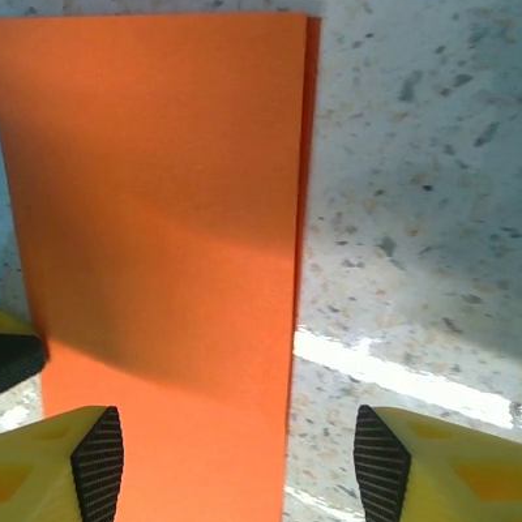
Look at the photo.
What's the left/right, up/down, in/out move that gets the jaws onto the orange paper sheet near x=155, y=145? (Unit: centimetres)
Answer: left: 2.0, then up: 3.7, then forward: 5.6
